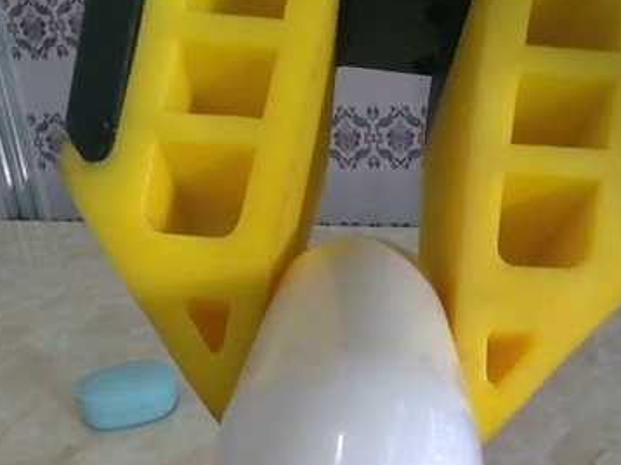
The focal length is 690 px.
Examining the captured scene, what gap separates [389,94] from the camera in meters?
0.752

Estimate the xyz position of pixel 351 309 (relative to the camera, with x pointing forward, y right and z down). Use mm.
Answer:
(64, 4, 7)

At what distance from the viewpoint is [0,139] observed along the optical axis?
0.846m

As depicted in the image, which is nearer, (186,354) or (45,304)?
(186,354)

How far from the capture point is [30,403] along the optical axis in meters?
0.441

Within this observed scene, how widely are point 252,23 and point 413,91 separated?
0.690 m

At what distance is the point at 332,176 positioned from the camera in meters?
0.797

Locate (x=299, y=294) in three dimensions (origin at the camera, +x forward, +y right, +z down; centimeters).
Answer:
(7.1, -0.1, 0.7)

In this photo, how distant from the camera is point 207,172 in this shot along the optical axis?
0.265 feet

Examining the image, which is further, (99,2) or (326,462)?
(99,2)

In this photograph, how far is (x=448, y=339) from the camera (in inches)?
2.63

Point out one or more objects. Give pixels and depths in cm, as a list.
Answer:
- blue soap (127, 394): 40.3 cm

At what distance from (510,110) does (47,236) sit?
0.736m

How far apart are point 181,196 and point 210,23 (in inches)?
0.81

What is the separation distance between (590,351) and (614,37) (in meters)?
0.421

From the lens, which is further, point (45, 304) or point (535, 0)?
point (45, 304)

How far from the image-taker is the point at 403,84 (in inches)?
29.32

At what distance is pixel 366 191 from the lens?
0.794 meters
